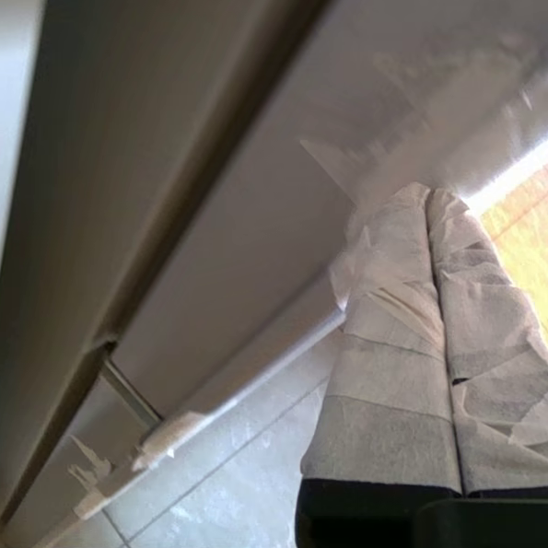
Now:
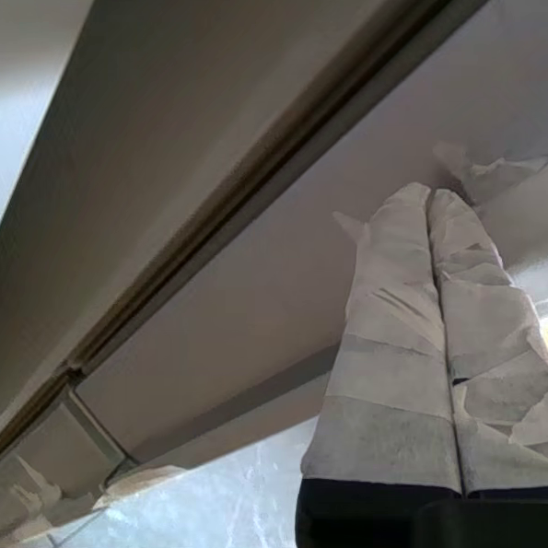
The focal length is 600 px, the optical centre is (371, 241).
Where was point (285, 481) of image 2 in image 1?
hidden
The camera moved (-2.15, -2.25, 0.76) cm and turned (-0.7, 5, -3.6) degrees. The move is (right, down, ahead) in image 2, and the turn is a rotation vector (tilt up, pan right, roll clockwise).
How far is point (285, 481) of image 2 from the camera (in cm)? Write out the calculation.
In image 1: hidden, so can't triangulate
Estimated depth ≈ 112.8 cm
